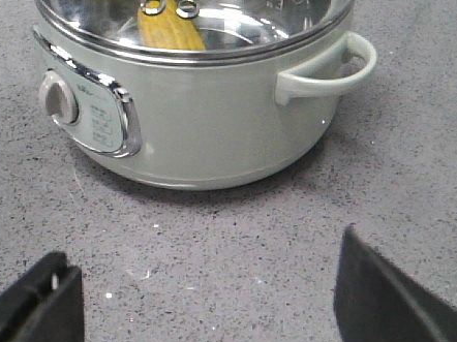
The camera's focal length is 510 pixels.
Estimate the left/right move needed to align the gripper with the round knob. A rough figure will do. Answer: 10 centimetres to the left
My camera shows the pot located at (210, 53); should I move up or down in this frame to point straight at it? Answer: up
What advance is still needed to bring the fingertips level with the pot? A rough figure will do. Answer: 20 centimetres
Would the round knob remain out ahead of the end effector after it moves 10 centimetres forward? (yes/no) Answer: yes
